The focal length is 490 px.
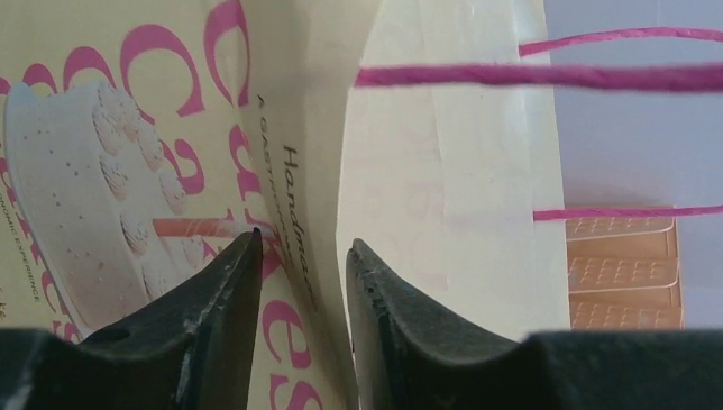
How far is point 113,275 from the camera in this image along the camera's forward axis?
0.178 meters

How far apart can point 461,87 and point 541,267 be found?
8.6 centimetres

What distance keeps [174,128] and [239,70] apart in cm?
3.5

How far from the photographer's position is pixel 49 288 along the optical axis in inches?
8.18

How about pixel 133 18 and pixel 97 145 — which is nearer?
pixel 133 18

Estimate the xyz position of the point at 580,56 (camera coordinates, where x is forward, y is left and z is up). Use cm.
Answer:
(48.8, -21.1, 14.4)

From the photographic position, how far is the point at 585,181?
68.9cm

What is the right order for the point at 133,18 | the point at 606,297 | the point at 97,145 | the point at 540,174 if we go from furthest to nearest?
the point at 606,297, the point at 540,174, the point at 97,145, the point at 133,18

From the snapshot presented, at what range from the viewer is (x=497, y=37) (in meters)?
0.194

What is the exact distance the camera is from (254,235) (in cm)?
13.8

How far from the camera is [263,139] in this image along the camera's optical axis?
4.90 inches

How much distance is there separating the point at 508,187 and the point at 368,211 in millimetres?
67

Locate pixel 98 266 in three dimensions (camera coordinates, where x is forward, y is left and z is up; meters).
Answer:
(0.182, 0.104, -0.025)

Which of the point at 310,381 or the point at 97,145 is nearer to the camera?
the point at 310,381

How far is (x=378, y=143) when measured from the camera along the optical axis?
231 millimetres

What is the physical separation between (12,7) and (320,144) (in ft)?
0.478

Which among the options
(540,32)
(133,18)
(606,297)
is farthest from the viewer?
(606,297)

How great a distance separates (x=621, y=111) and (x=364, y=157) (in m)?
0.421

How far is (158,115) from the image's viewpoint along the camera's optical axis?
147 mm

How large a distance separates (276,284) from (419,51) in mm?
119

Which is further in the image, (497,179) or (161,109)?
(497,179)

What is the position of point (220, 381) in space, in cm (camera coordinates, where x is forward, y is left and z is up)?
(9.6, 2.8, -3.6)

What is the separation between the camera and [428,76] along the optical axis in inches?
8.26
